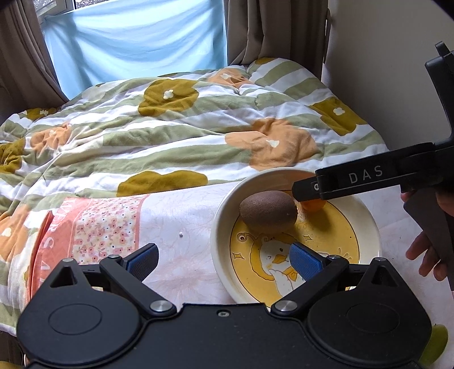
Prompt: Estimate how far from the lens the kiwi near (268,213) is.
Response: The kiwi near (268,213) sits about 221 millimetres away.

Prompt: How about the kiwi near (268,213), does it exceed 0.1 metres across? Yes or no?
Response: No

